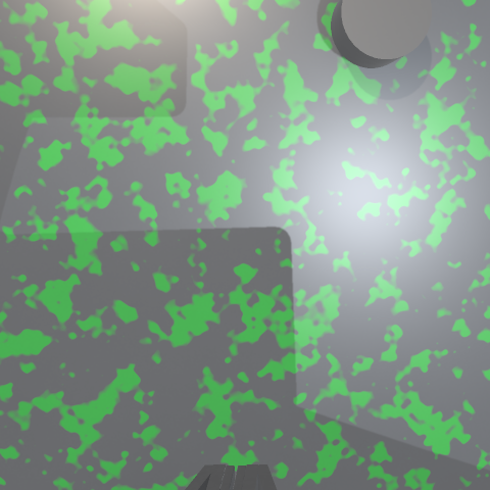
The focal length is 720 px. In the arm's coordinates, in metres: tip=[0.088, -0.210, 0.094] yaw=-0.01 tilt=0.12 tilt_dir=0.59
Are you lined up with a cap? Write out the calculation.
Cap: at (379, 30)
Where the gripper would land: (240, 333)
Offset right in the image ≈ 0.040 m
Offset up in the image ≈ 0.089 m
Image right, in the arm's axes = (cos(yaw), sin(yaw)) = (cos(-0.01), sin(-0.01)) = (1.000, -0.010)
Image up, in the arm's axes = (-sin(yaw), cos(yaw)) = (0.010, 1.000)
Move = offset right · image right + offset up · image up = 0.040 · (1.000, -0.010) + 0.089 · (0.010, 1.000) = (0.041, 0.089) m
New position = tip + move = (0.088, -0.210) + (0.041, 0.089) = (0.129, -0.121) m
Length of the move = √(0.041² + 0.089²) = 0.098 m
Lined up (within 0.02 m)? 0.098 ≥ 0.02, so no
